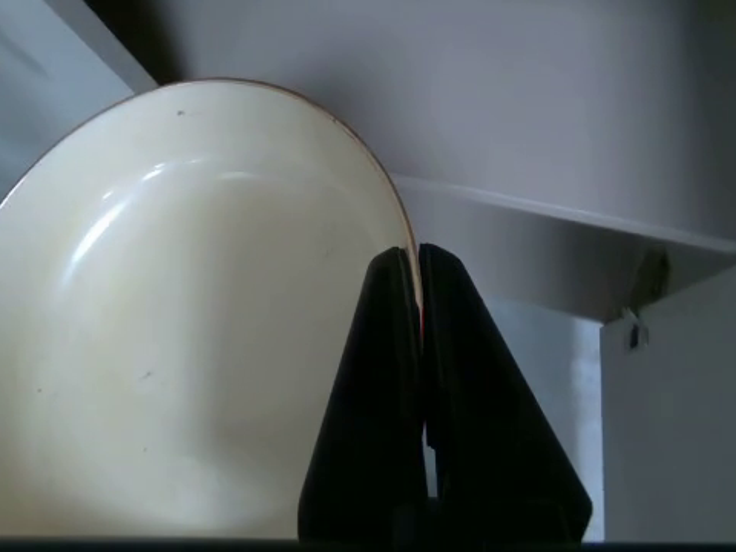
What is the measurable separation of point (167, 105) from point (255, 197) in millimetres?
42

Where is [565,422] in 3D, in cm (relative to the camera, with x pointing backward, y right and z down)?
(-67.5, 26.9, 20.0)

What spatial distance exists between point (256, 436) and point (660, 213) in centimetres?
33.4

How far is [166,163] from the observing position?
0.186m

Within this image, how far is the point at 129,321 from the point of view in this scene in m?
0.187

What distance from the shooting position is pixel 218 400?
0.178m

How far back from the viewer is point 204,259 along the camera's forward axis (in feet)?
0.606

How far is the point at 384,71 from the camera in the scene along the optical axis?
1.429 ft

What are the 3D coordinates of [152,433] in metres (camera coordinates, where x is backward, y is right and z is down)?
(-0.180, -0.077, 0.056)

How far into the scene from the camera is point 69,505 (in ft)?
0.543

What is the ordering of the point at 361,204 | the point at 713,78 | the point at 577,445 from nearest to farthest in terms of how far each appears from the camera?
the point at 361,204 < the point at 713,78 < the point at 577,445

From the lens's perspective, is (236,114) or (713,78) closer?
(236,114)

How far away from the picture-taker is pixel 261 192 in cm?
18.1

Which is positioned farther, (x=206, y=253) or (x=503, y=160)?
(x=503, y=160)

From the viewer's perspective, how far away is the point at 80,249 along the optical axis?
7.40 inches

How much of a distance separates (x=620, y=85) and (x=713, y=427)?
0.267 m

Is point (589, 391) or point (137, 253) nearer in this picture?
point (137, 253)

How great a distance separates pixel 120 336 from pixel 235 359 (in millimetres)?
46

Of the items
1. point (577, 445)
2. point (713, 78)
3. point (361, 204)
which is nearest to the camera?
point (361, 204)

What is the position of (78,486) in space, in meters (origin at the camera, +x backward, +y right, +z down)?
(-0.170, -0.098, 0.071)

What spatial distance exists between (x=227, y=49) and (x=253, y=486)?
0.412 m

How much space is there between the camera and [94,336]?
0.186 meters

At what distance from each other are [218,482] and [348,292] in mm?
79
